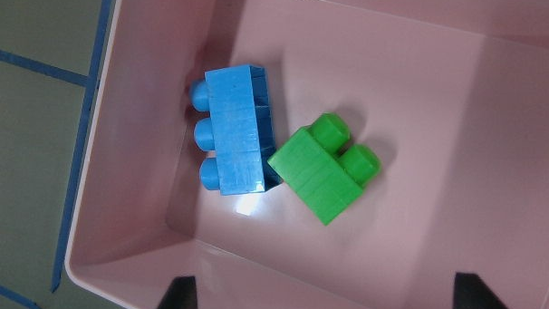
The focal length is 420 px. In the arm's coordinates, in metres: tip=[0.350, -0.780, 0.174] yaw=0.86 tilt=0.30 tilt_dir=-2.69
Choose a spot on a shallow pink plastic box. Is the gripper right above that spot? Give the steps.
Shallow pink plastic box: pixel (447, 64)
Where the gripper would land: (369, 207)
Gap right in the picture ≈ 0.060 m
Gap up in the picture ≈ 0.104 m
Picture right, in the arm's axes = (cos(yaw), sin(yaw)) = (cos(0.86), sin(0.86)) = (0.652, 0.758)
Picture up, in the arm's axes = (-sin(yaw), cos(yaw)) = (-0.758, 0.652)
Move = gap right × picture right + gap up × picture up = 0.060 × (0.652, 0.758) + 0.104 × (-0.758, 0.652) = (-0.040, 0.113) m
New position = tip + move = (0.350, -0.780) + (-0.040, 0.113) = (0.310, -0.667) m
Distance to move = √((-0.040)² + 0.113²) = 0.120 m
Lined up (within 0.02 m)? 0.120 ≥ 0.02, so no
